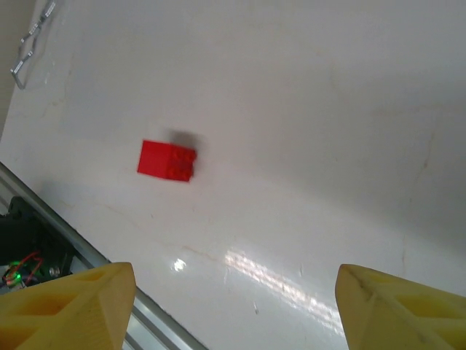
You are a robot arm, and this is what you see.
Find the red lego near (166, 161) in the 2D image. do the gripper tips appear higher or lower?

The gripper tips are lower in the 2D image.

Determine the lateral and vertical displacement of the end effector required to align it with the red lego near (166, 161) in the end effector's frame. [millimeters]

To line the gripper up with the red lego near (166, 161) in its own frame, it should move 58 mm left and 27 mm down.

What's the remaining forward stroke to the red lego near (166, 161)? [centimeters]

15.2 cm in the pointing direction.

